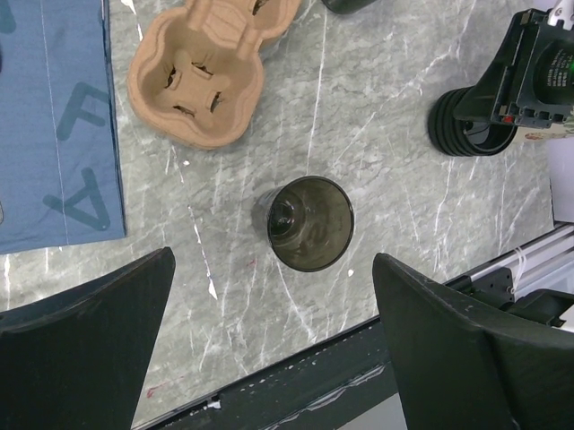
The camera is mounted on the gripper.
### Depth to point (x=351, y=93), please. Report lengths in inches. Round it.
approx. 17 inches

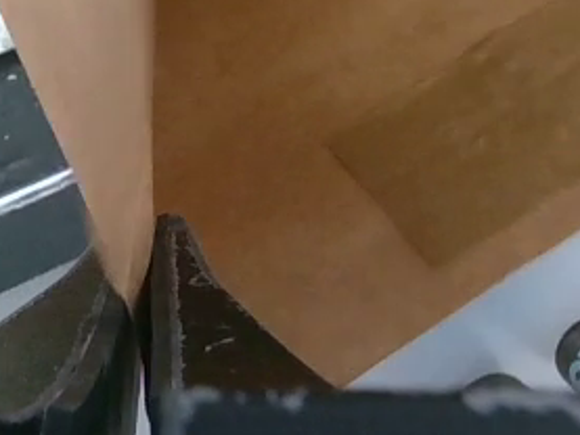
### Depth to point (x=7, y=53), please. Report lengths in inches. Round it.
approx. 15 inches

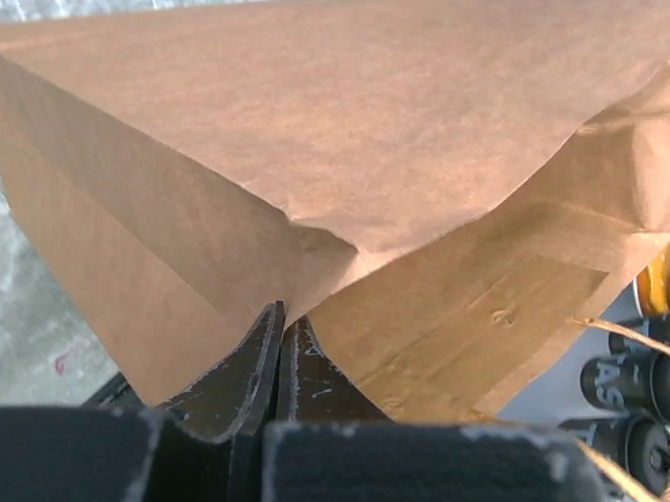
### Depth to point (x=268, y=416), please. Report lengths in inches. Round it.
approx. 3 inches

